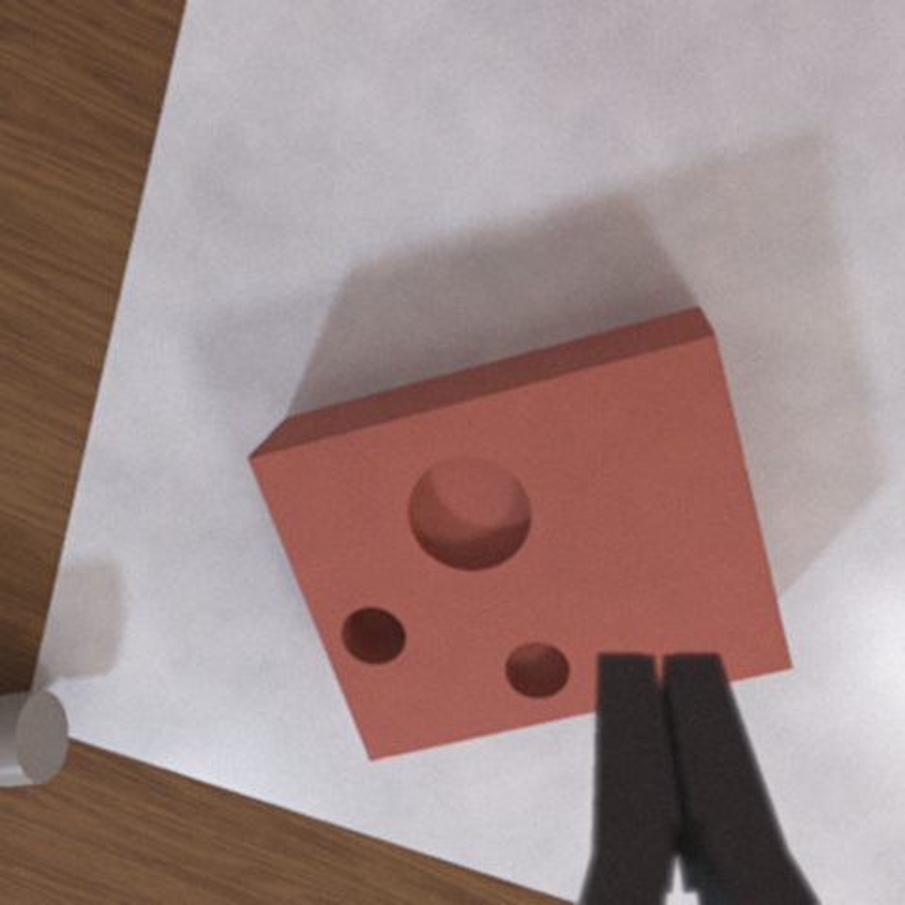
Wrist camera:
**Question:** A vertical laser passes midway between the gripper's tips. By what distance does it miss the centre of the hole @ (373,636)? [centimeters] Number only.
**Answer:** 11.2

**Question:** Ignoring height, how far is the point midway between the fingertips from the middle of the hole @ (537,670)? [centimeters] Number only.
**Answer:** 9.9

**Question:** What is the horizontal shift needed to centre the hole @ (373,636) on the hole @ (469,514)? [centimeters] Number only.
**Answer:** 5.1

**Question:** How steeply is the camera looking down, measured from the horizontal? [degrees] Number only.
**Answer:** 69

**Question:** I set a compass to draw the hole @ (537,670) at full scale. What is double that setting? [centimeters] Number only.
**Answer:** 2.0

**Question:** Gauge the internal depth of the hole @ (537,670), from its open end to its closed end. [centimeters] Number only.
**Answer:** 1.0

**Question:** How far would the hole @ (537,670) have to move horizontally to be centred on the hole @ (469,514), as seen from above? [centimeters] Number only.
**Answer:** 5.5

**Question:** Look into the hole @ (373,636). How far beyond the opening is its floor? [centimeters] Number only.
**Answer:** 1.7

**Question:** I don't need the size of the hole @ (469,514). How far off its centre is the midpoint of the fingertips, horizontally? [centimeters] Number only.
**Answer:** 6.1

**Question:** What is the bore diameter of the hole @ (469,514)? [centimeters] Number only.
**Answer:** 3.6

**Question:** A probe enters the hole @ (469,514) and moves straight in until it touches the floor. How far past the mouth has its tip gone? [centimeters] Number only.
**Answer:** 0.8

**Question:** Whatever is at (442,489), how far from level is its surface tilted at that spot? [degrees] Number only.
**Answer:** 0

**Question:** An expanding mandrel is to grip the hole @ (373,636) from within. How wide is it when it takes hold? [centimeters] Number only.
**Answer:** 2.0

